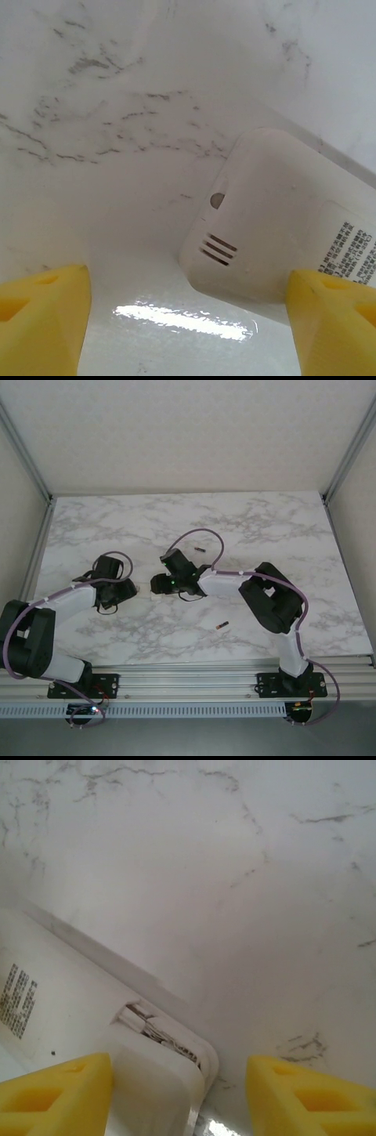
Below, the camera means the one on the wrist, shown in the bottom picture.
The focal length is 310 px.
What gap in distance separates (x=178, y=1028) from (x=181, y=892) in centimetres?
5.0

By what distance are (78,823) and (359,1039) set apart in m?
0.141

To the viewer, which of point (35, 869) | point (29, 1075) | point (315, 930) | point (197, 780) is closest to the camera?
point (29, 1075)

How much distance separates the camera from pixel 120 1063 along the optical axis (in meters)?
0.094

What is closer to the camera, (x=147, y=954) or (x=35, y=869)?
(x=147, y=954)

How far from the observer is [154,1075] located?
8.9 cm

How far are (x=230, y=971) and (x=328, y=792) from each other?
0.064 metres

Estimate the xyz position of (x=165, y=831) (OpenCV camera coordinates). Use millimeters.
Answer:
(-9, -46, 121)

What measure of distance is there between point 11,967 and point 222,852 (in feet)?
0.323

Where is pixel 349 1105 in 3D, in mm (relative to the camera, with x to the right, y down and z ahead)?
(34, 33, 65)

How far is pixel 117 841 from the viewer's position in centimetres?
13.1

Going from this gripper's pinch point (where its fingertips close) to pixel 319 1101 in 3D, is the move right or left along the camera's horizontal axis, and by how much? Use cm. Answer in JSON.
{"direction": "right", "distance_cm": 3.3}

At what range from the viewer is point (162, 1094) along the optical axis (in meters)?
0.087

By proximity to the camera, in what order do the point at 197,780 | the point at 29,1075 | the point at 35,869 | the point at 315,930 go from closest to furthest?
1. the point at 29,1075
2. the point at 315,930
3. the point at 197,780
4. the point at 35,869

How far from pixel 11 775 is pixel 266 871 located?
15.6 centimetres

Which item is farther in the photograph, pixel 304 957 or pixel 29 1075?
pixel 304 957

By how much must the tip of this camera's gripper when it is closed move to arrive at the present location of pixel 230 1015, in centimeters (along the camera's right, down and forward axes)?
(1.7, -1.4, 1.1)

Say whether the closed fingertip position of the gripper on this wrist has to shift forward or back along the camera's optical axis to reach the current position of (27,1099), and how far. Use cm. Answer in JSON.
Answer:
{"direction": "back", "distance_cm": 2.4}

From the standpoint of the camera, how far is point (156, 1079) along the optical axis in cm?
8.8

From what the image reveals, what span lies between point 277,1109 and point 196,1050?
36 millimetres

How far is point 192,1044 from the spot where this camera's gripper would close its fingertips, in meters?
0.010

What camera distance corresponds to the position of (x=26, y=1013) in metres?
0.121

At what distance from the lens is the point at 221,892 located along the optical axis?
109 millimetres

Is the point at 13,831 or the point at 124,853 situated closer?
the point at 124,853

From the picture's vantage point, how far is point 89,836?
138mm

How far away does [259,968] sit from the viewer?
101 millimetres

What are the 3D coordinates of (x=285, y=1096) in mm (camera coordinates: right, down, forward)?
(21, 32, 65)
